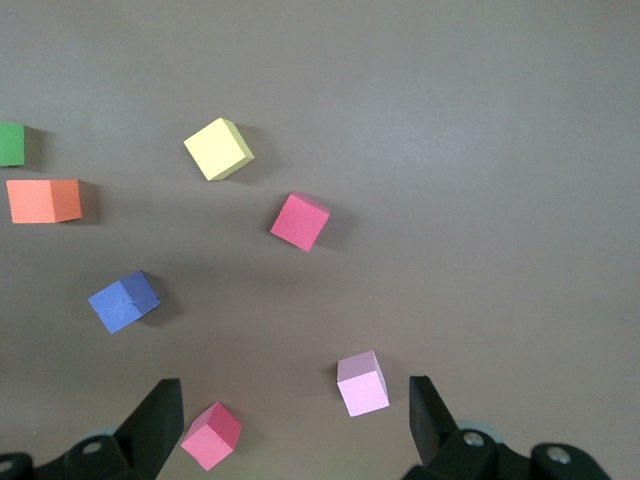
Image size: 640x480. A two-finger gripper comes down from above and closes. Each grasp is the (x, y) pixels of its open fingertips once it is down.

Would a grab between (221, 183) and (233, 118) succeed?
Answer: Yes

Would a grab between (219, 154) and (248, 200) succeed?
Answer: No

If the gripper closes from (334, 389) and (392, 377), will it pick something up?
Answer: Yes

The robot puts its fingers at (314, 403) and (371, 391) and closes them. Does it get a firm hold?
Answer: No

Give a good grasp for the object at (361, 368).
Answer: [[337, 390], [387, 374]]

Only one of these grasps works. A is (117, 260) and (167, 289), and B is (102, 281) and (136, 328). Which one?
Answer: B

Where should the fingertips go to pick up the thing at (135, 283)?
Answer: [[112, 280], [136, 323]]

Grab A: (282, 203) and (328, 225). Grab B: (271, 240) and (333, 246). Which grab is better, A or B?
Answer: A

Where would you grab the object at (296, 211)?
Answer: [[277, 206], [326, 234]]

